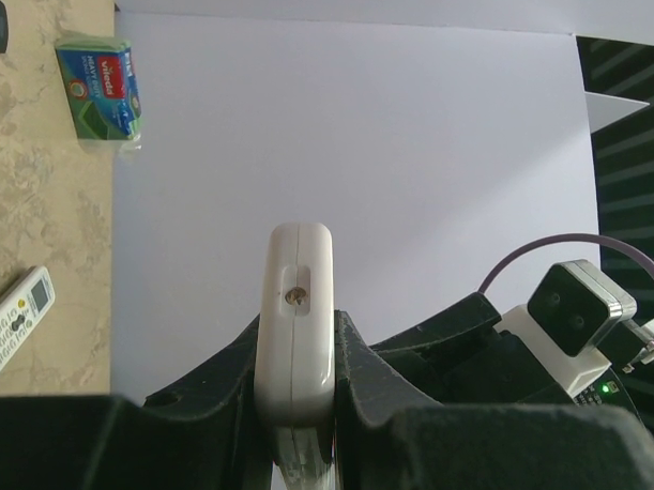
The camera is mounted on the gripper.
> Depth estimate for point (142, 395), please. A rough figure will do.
roughly 72 centimetres
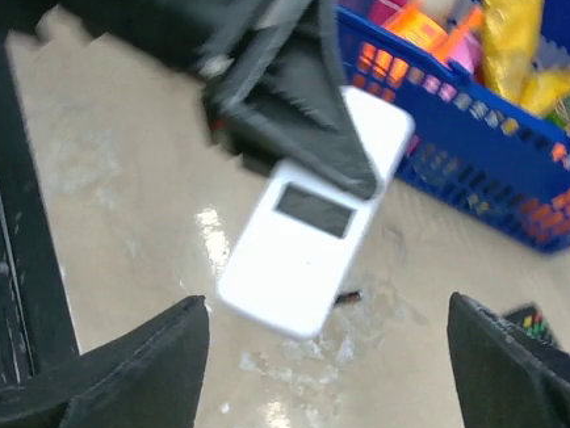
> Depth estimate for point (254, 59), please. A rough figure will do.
roughly 25 centimetres
